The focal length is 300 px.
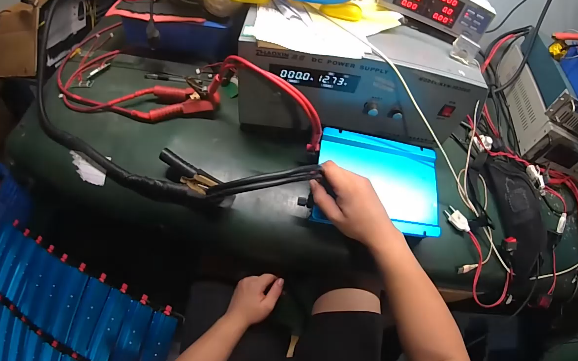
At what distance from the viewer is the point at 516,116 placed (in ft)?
2.257

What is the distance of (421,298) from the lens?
346 mm

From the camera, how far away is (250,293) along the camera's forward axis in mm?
524

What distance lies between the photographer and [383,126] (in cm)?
54.6

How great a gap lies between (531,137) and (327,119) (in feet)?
1.918

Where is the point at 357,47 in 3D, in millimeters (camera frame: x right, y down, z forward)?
(102, -198, 413)

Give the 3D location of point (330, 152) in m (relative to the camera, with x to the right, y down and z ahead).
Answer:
(0.074, -0.049, 0.533)

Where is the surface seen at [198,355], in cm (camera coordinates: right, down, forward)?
(-16.4, 31.1, 45.5)

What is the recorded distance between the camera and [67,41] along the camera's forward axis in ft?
2.244

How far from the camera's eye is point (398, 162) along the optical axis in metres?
0.525

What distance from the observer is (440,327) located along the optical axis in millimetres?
327

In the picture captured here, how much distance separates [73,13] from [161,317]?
0.921 metres

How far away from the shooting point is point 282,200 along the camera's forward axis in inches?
20.44

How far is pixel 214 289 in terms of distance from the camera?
24.31 inches

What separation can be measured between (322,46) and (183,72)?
38.6cm

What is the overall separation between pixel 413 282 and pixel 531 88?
698mm

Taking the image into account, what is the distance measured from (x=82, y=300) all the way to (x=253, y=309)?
1.677 ft

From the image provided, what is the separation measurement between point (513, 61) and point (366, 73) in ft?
2.237
